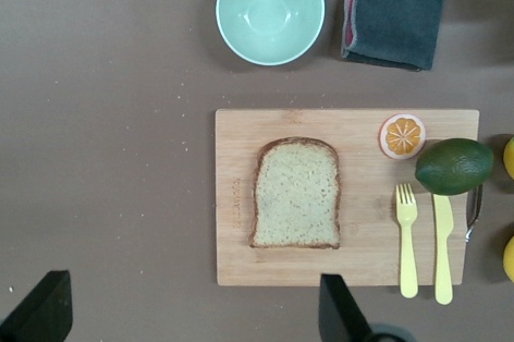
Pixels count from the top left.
<question>Is the fingertip distance to the blue bowl located at [271, 8] shorter than 0.6 m?</question>
<answer>Yes</answer>
